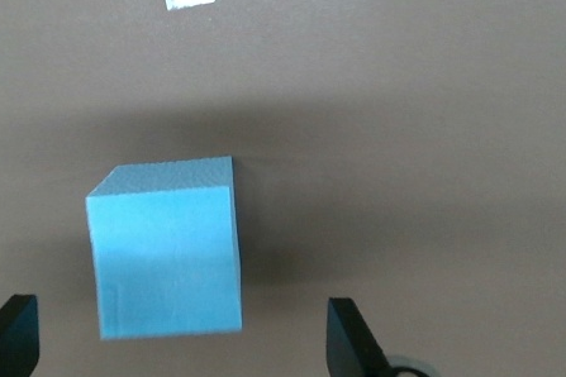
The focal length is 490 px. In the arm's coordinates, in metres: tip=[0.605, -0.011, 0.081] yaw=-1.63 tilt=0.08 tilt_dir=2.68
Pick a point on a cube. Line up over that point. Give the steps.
Cube: pixel (167, 249)
Going straight down, the gripper lands at: (190, 274)
Error right in the image ≈ -0.008 m
Error up in the image ≈ 0.010 m
Image right, in the arm's axes = (cos(yaw), sin(yaw)) = (cos(-1.63), sin(-1.63)) = (-0.059, -0.998)
Image up, in the arm's axes = (-sin(yaw), cos(yaw)) = (0.998, -0.059)
Move = error right × image right + error up × image up = -0.008 × (-0.059, -0.998) + 0.010 × (0.998, -0.059) = (0.010, 0.007) m
Target = tip + move = (0.605, -0.011) + (0.010, 0.007) = (0.615, -0.004) m
Distance to move = √(0.010² + 0.007²) = 0.012 m
Lined up before the move (within 0.02 m)? 0.012 < 0.02, so yes
